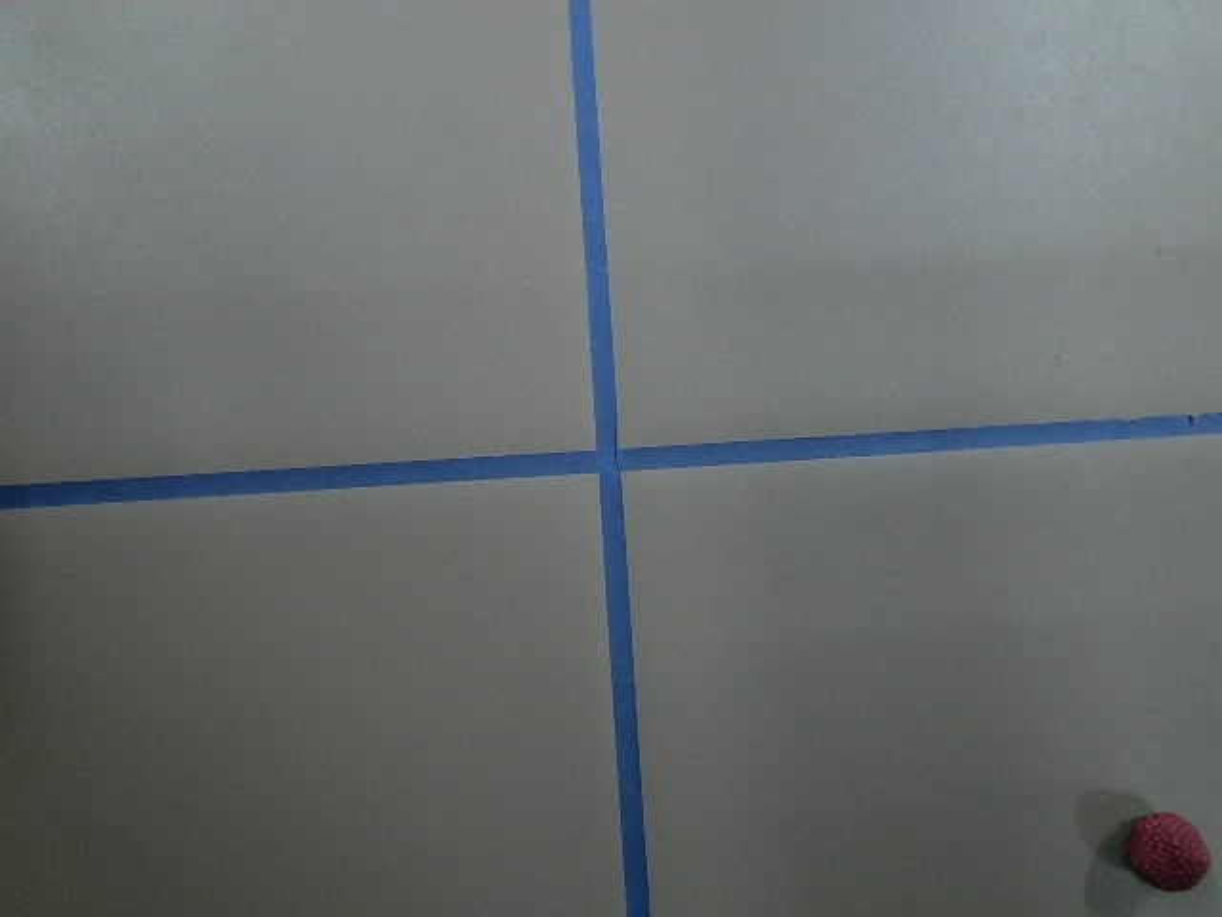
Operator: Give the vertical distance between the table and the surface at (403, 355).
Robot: About 0.0 centimeters
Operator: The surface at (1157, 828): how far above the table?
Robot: About 1.7 centimeters
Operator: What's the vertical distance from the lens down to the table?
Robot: About 38.3 centimeters
